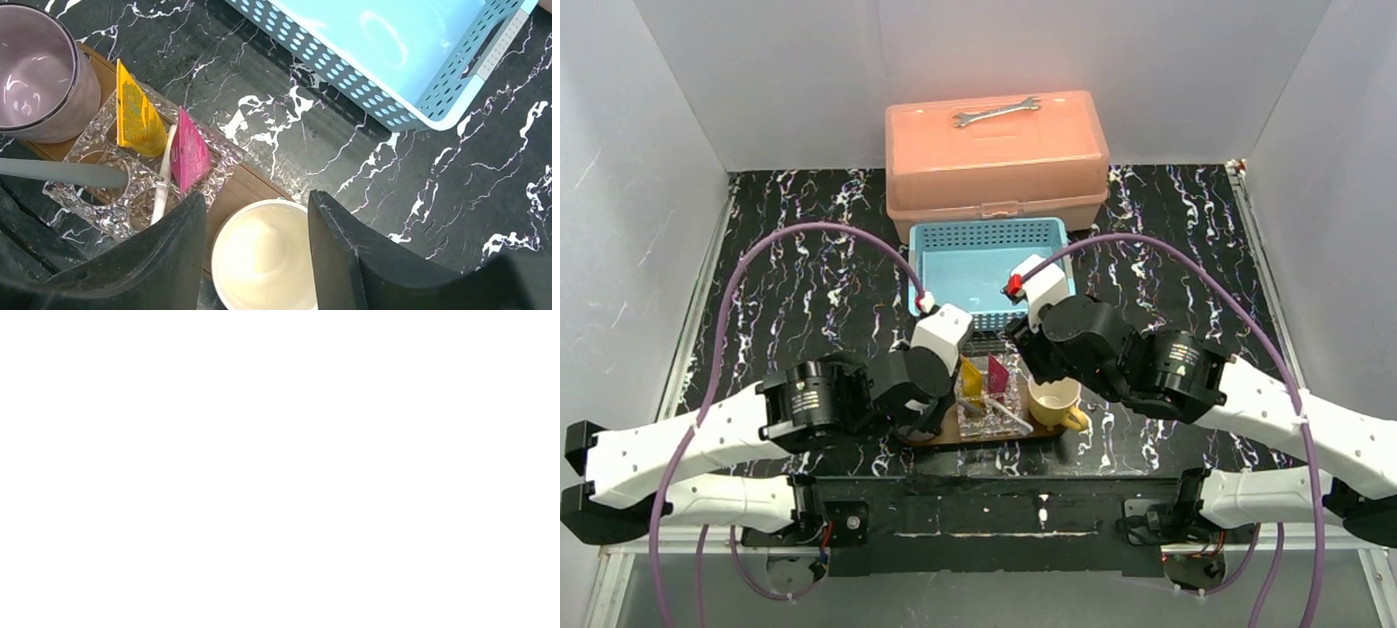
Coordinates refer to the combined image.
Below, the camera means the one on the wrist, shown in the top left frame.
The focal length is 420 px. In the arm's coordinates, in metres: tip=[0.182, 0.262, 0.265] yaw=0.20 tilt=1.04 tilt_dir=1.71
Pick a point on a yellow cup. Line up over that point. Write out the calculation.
Yellow cup: pixel (266, 264)
Going straight down, the gripper lands at: (231, 206)
Gap right in the picture ≈ 0.019 m
Gap up in the picture ≈ -0.038 m
Picture right, in the arm's axes = (cos(yaw), sin(yaw)) = (cos(0.20), sin(0.20)) = (0.980, 0.199)
Picture up, in the arm's axes = (-sin(yaw), cos(yaw)) = (-0.199, 0.980)
Move = gap right × picture right + gap up × picture up = 0.019 × (0.980, 0.199) + (-0.038) × (-0.199, 0.980) = (0.026, -0.033) m
New position = tip + move = (0.182, 0.262) + (0.026, -0.033) = (0.208, 0.229) m
Length of the move = √(0.026² + (-0.033)²) = 0.042 m
Lined up to begin with (within 0.02 m)? 0.042 ≥ 0.02, so no
